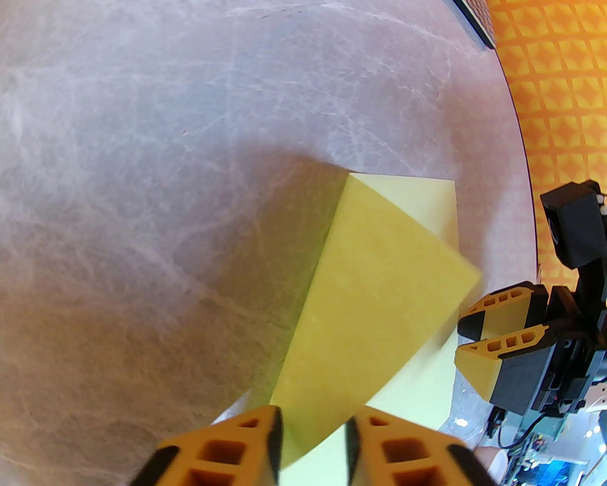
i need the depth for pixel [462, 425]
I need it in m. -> It's 0.268 m away.
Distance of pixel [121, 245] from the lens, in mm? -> 76 mm, roughly.
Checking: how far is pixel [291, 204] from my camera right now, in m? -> 0.113 m.
